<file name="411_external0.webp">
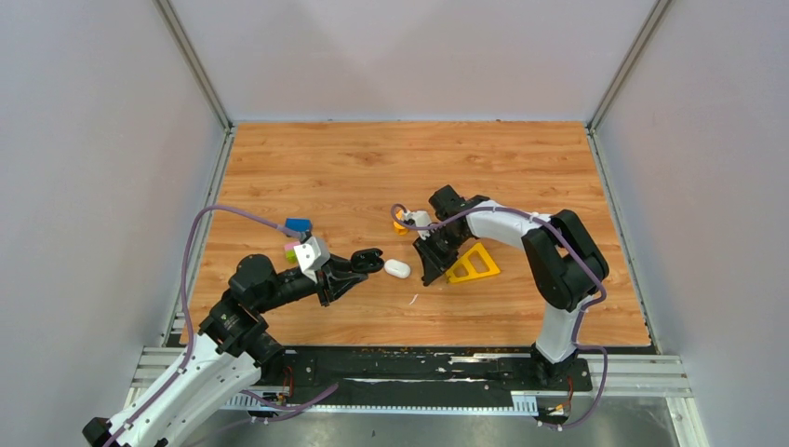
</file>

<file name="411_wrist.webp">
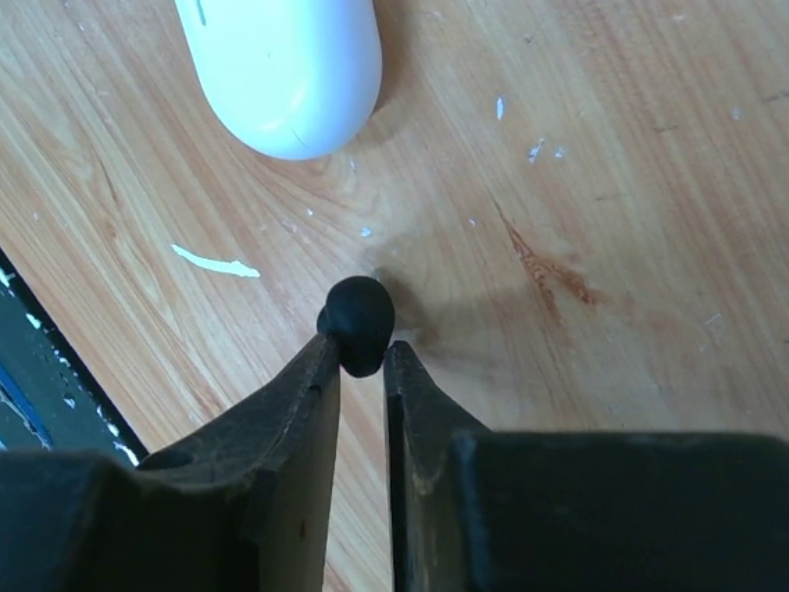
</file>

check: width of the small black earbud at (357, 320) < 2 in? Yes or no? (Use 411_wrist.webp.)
Yes.
